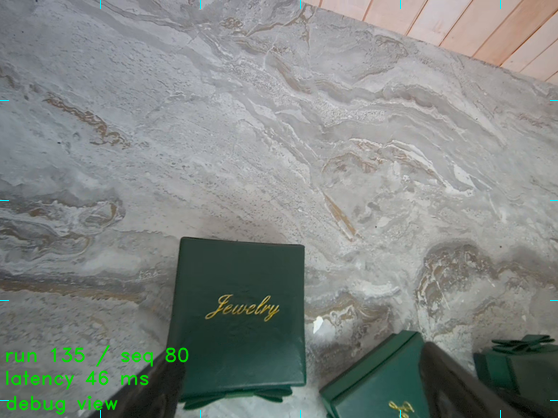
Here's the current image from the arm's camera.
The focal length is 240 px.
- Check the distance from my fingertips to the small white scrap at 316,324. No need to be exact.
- roughly 107 mm
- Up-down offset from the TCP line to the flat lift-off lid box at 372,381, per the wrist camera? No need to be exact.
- down 75 mm
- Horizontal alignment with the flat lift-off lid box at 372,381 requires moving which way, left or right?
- right
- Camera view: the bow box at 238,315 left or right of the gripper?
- left
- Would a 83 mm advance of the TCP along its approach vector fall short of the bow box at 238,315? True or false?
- false
